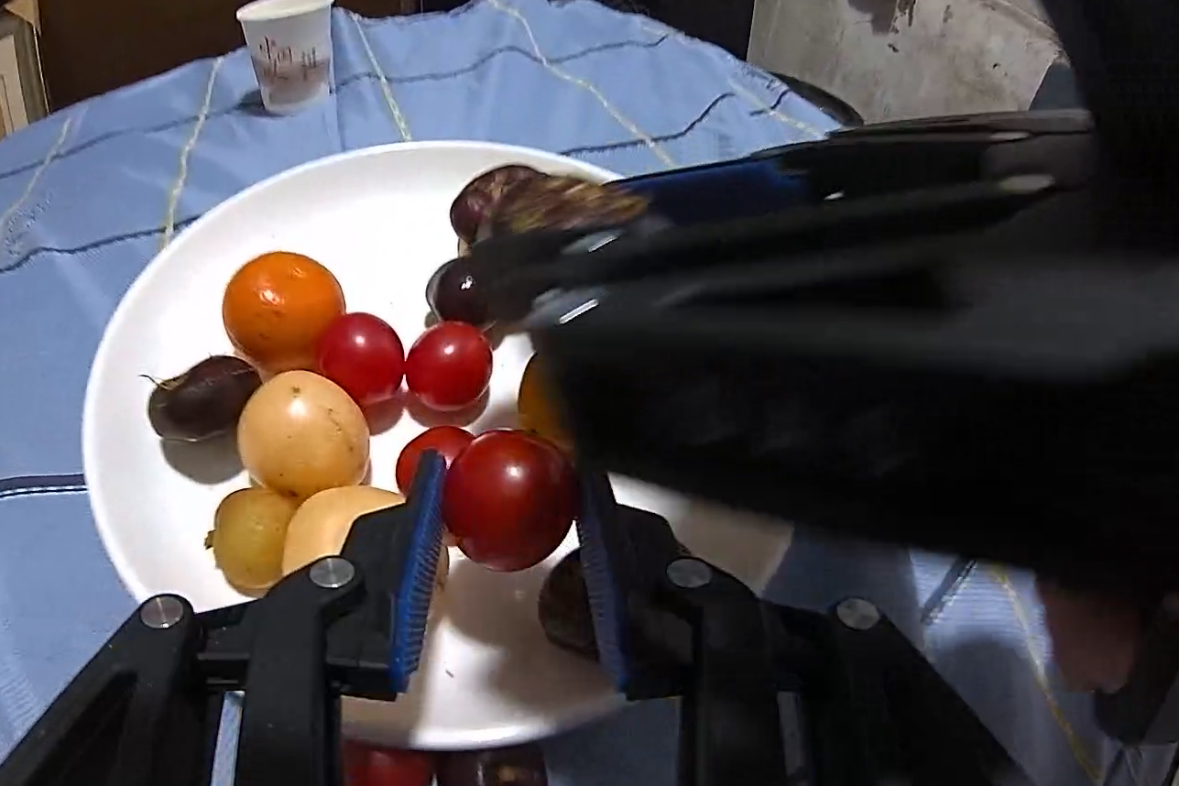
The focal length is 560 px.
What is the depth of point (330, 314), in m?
0.190
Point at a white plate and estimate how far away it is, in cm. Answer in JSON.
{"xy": [370, 214], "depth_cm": 25.9}
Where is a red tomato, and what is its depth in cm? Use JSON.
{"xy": [513, 496], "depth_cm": 10.1}
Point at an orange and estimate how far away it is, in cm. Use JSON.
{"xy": [284, 298], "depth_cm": 18.0}
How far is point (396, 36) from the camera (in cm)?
49.0
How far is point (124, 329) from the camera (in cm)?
17.4
